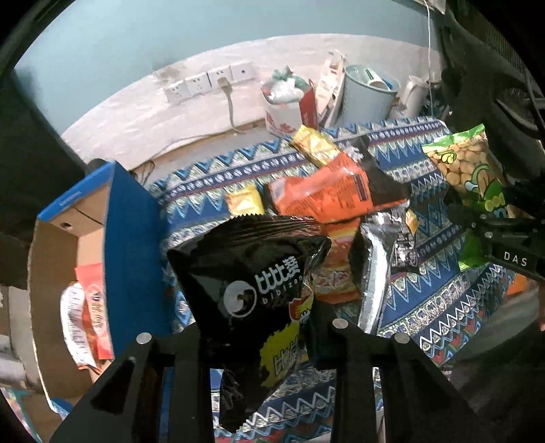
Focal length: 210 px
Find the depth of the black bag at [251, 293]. 6.9 cm
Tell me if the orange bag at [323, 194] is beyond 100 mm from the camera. Yes
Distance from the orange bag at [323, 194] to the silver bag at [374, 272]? 9.7 cm
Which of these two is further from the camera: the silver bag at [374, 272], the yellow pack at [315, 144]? The yellow pack
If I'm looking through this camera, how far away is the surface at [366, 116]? 71.0 cm
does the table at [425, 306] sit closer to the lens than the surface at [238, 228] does No
